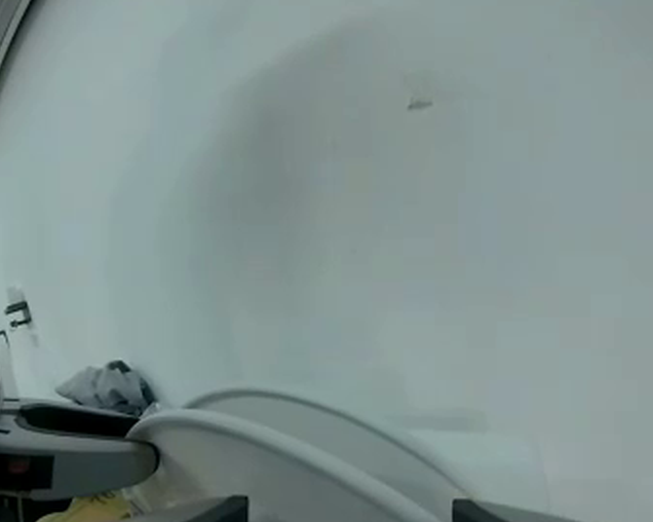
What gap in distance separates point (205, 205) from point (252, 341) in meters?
0.226

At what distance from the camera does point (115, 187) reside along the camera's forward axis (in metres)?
0.579

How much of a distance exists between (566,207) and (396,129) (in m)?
0.198

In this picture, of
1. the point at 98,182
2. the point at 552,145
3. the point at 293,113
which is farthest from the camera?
the point at 98,182

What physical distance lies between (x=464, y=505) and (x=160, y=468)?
19.2 cm

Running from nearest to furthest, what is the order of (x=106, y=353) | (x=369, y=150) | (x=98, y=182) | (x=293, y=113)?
(x=369, y=150) → (x=293, y=113) → (x=98, y=182) → (x=106, y=353)

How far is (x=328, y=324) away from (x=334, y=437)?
272 mm

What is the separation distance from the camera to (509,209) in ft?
0.933

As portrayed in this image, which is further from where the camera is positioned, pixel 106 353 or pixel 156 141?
pixel 106 353

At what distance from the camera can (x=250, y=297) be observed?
1.424 feet

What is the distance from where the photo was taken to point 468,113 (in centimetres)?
30.0

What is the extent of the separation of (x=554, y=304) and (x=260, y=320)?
383mm

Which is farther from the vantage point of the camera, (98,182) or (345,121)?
(98,182)

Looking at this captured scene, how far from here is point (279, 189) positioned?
1.321 feet

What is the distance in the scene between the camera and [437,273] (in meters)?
0.318

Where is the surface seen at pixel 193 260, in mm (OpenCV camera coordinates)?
(-220, -9, 482)

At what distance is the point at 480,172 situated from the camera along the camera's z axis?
0.975 ft

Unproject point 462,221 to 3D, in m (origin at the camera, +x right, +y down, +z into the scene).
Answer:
(0.144, -0.048, 0.306)

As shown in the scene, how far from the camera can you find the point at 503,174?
0.287m

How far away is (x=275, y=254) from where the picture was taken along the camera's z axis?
410mm

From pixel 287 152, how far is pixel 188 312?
0.317 metres

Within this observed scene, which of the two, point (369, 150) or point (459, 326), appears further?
point (369, 150)

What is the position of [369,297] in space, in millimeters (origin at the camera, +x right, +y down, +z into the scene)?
(52, 42, 354)
